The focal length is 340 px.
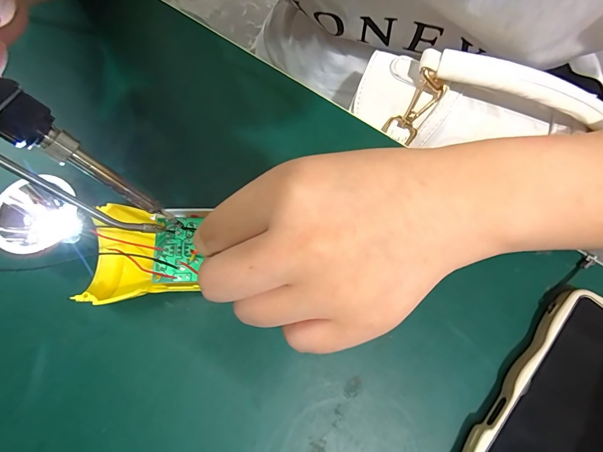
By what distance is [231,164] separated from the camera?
0.23 meters

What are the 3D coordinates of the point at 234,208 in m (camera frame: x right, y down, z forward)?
(-0.025, -0.007, 0.126)

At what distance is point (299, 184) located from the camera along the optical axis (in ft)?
0.37

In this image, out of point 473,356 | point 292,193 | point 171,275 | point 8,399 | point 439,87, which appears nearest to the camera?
point 292,193

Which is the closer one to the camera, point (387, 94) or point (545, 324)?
point (545, 324)

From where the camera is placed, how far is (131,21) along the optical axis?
261mm

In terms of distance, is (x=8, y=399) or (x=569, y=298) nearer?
(x=569, y=298)

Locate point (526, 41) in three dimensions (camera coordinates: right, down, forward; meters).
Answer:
(0.134, -0.110, 0.202)

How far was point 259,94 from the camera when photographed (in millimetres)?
247

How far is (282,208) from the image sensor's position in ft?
0.37

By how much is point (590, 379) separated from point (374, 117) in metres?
0.25

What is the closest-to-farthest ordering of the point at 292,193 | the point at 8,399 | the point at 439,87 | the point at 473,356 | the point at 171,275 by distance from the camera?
the point at 292,193 → the point at 171,275 → the point at 473,356 → the point at 439,87 → the point at 8,399

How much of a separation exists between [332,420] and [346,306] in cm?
9.7

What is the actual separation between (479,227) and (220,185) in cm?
15.8

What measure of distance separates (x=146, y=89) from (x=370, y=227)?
0.682ft

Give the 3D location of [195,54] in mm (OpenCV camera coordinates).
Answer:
(-79, -127, 254)

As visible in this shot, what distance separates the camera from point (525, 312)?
0.20m

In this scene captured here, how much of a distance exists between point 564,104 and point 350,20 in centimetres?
15.2

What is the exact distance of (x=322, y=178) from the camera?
0.382 ft

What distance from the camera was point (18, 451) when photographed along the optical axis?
42.3 cm

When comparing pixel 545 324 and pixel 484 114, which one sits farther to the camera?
pixel 484 114

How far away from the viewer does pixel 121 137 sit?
0.757ft

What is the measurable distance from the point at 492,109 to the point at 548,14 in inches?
2.33
